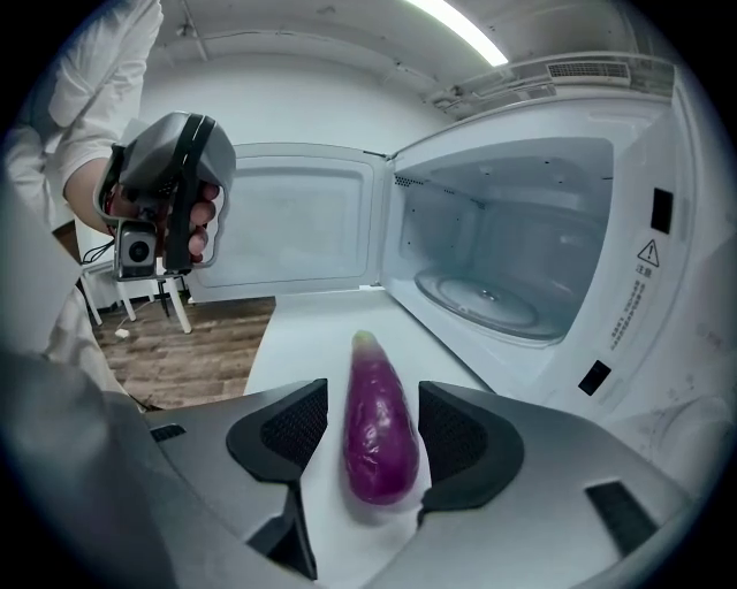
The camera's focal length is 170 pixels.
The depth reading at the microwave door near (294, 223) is 25.4 centimeters.
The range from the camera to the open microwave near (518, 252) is 30.9 centimeters.
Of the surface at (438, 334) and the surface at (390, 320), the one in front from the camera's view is the surface at (438, 334).
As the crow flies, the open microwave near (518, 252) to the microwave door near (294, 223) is 45.3 centimeters.
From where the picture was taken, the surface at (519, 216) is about 28.9 centimeters away.
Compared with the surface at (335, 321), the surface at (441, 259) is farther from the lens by 14.2 centimeters.
